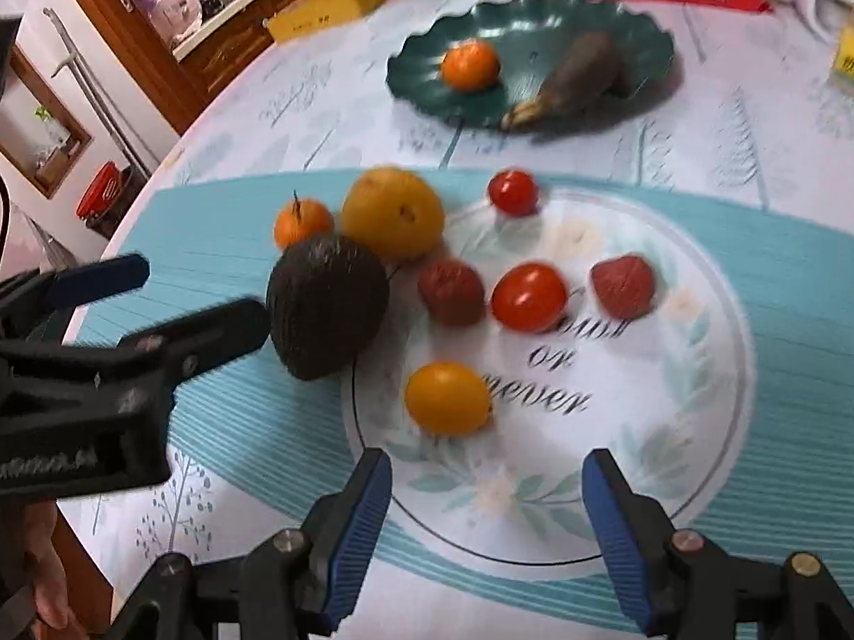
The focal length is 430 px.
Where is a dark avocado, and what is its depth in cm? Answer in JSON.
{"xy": [328, 304], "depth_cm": 17.8}
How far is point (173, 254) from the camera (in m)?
0.309
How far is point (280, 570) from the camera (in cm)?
6.7
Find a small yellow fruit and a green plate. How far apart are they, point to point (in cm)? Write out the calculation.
Small yellow fruit: at (445, 396), depth ≈ 17.0 cm
Green plate: at (643, 40), depth ≈ 27.7 cm
Difference in the image plane ≈ 31.8 cm
Depth difference = 27.7 − 17.0 = 10.7 cm
Straight-line distance = √(difference in the image plane² + depth difference²) = √(31.8² + 10.7²) = 33.6 cm
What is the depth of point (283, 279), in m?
0.182
